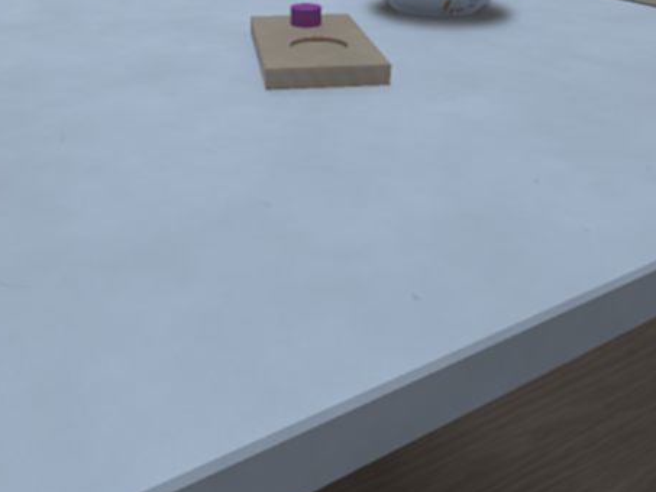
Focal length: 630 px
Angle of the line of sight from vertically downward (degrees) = 56
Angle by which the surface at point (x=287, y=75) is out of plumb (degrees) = 1
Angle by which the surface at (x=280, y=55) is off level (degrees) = 0
